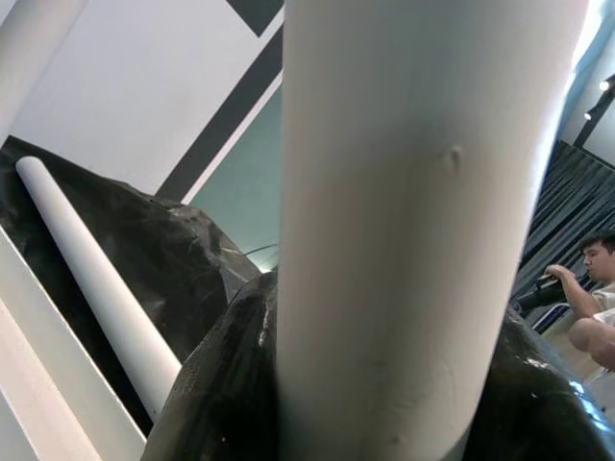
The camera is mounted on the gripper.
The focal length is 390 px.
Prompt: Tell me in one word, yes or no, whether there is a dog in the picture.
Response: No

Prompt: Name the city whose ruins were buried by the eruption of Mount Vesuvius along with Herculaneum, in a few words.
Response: Pompeii

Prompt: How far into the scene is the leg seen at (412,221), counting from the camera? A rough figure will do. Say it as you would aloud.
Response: Two inches

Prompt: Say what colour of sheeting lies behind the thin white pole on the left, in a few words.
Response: black sheeting

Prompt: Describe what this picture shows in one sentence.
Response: A thick white cylinder fills the middle of a tilted indoor view, with shiny black material and white poles around it and a dark-haired person at the right edge near a dark curtain.

